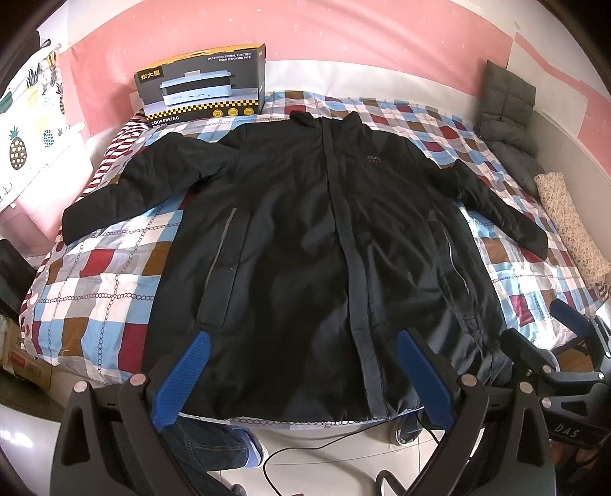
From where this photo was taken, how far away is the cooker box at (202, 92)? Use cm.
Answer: Close to 56.0 centimetres.
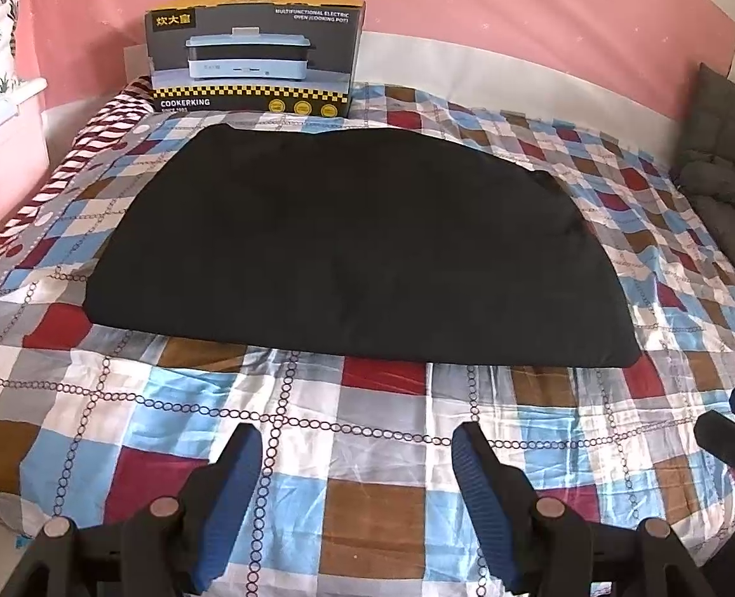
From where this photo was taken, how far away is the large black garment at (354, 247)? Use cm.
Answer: Close to 34.8 centimetres.
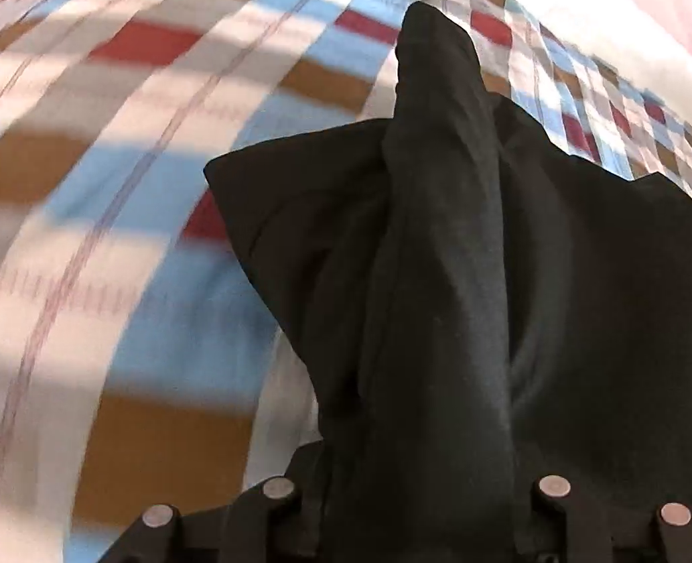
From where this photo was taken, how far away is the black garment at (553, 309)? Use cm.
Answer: Close to 14.0 centimetres.
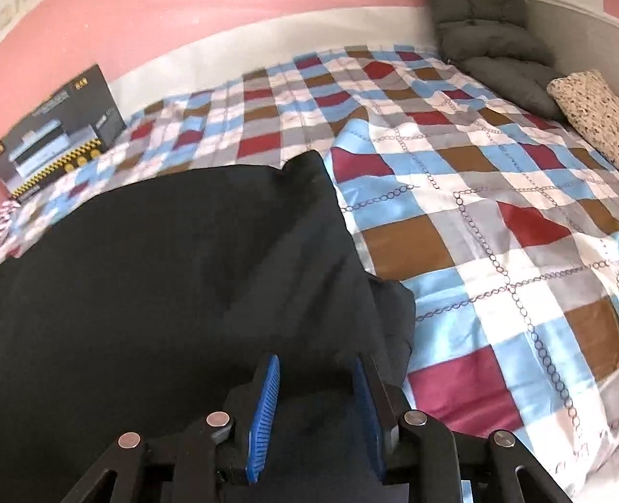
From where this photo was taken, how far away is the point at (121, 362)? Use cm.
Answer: Close to 12.5 centimetres.
